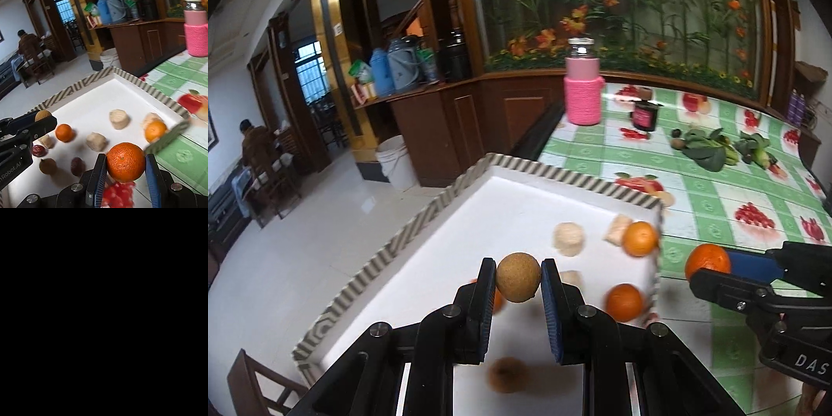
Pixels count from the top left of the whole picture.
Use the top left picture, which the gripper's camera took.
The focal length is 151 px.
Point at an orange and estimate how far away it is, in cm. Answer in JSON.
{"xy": [125, 162], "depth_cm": 10.7}
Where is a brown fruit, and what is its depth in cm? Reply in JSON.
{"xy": [48, 165], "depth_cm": 19.7}
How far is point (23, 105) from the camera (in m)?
2.296
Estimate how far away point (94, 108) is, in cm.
29.9
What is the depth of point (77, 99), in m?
0.332
